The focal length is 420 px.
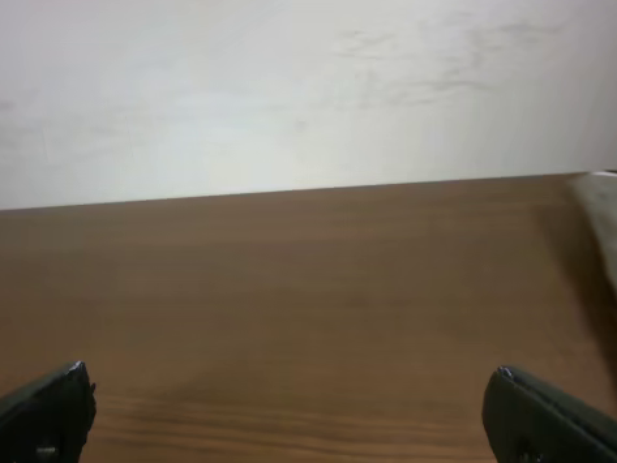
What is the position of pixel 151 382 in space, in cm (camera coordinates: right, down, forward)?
(-12.6, 12.2, 33.4)

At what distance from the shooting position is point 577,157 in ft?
1.817

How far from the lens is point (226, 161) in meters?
0.604

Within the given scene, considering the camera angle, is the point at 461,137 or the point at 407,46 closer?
the point at 407,46

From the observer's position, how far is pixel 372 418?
0.287m

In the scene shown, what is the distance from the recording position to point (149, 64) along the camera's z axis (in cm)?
54.8

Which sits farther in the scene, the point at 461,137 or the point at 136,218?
the point at 136,218

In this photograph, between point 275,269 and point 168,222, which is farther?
point 168,222

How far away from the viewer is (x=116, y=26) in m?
0.529

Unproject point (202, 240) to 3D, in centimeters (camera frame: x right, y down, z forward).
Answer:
(-13.5, 1.2, 53.5)

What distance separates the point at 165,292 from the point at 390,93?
1.190ft

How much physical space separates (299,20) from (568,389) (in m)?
0.459

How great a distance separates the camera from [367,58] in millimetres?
520

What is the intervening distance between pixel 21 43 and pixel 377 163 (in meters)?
0.512

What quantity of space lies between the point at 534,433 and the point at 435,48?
51.0 cm

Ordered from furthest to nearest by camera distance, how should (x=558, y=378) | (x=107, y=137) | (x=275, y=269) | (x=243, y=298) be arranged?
1. (x=107, y=137)
2. (x=275, y=269)
3. (x=243, y=298)
4. (x=558, y=378)

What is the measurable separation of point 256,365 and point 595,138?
1.644ft

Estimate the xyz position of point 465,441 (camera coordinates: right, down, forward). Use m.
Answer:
(0.097, 0.131, 0.267)

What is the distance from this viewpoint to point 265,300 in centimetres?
41.2

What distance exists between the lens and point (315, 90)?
1.788 feet

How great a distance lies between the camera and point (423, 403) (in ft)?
0.965

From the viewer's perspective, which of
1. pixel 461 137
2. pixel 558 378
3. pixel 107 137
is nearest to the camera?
pixel 558 378

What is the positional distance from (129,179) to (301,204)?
0.883 ft
